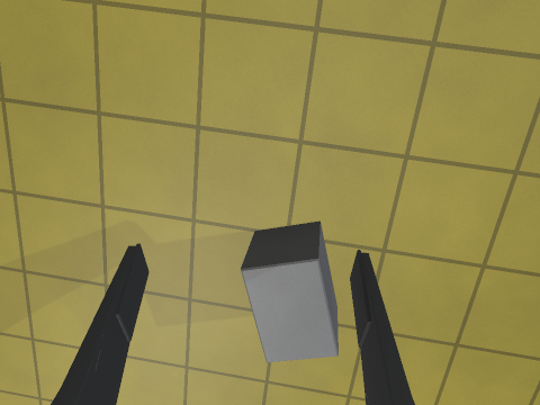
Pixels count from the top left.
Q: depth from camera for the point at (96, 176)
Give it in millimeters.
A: About 192 millimeters
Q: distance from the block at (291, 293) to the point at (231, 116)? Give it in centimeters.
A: About 7.4 centimeters
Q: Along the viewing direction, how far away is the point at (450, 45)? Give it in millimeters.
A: About 154 millimeters
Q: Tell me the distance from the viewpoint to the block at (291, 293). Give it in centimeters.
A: About 16.0 centimeters
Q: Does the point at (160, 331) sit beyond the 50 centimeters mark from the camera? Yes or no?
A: No
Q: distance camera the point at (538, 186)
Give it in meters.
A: About 0.168 meters
